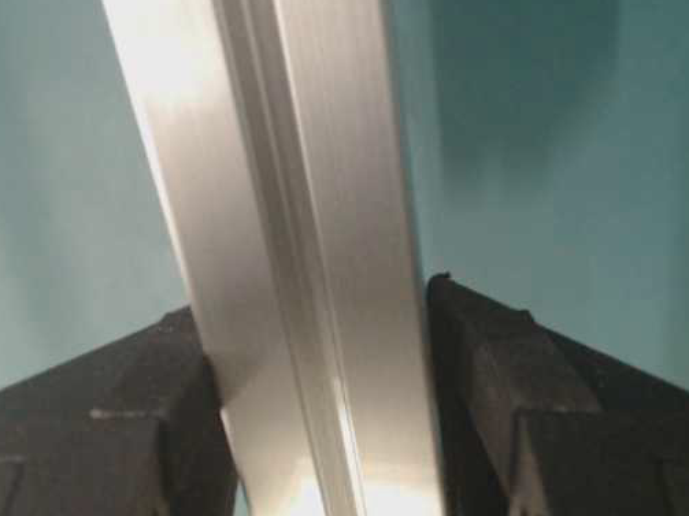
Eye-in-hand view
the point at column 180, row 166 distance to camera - 10cm
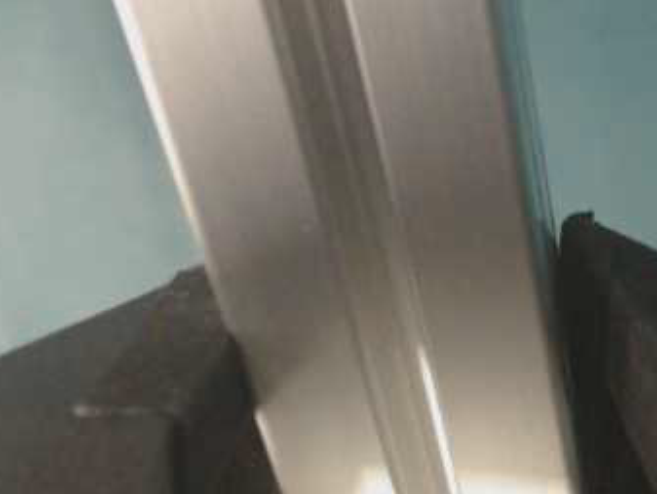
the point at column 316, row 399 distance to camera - 12cm
